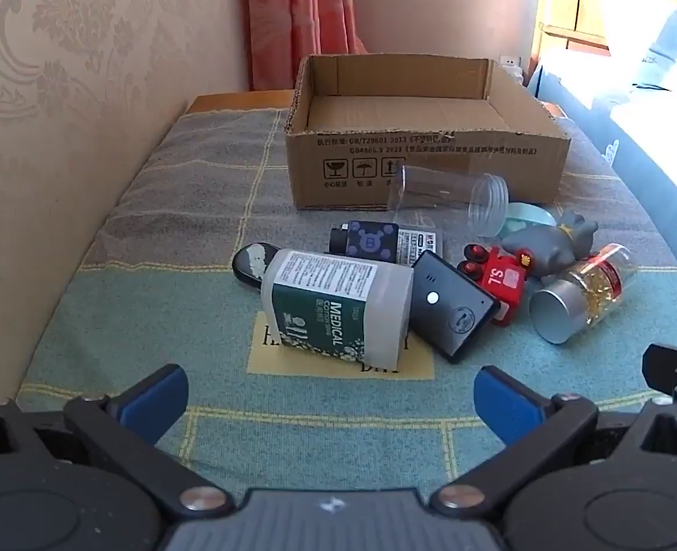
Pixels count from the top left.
Kindly provide the distance between the cardboard box at column 425, row 135 and the spot at column 344, row 378.
[1] 12.3 centimeters
[2] 20.0 centimeters
-> [2]
How much extra depth does the spot at column 423, row 340 have over the spot at column 283, row 289?
[1] 1.7 centimeters
[2] 2.7 centimeters
[3] 4.3 centimeters
-> [3]
Between the spot at column 344, row 378 and the cardboard box at column 425, row 135, how much farther out is the latter?
[1] 1.7 centimeters
[2] 0.8 centimeters
[3] 6.7 centimeters
[4] 3.3 centimeters
-> [3]
What's the camera depth reading for the spot at column 261, row 275?
[1] 14.9 centimeters
[2] 31.7 centimeters
-> [2]
What depth does the camera see the spot at column 586, row 53 at?
[1] 197.7 centimeters
[2] 39.5 centimeters
[3] 115.5 centimeters
[4] 67.5 centimeters
-> [3]
Tell me the distance from the viewpoint to the spot at column 309, row 190.
[1] 76.7 centimeters
[2] 37.1 centimeters
[3] 8.7 centimeters
[4] 17.9 centimeters
-> [2]
Depth reading at the spot at column 401, row 352?
[1] 7.1 centimeters
[2] 13.9 centimeters
[3] 27.1 centimeters
-> [3]
